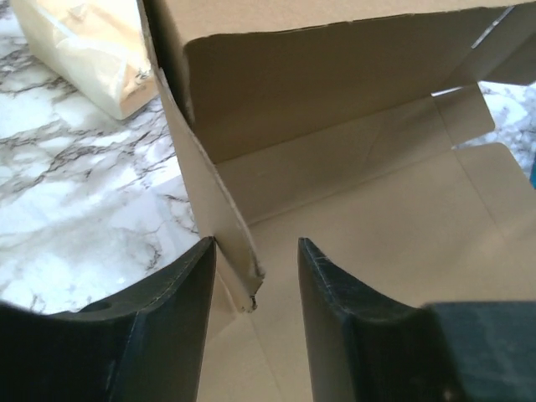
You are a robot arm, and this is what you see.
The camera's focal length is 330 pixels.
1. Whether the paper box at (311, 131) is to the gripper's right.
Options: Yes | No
Yes
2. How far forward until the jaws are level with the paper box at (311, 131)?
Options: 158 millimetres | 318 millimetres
158 millimetres
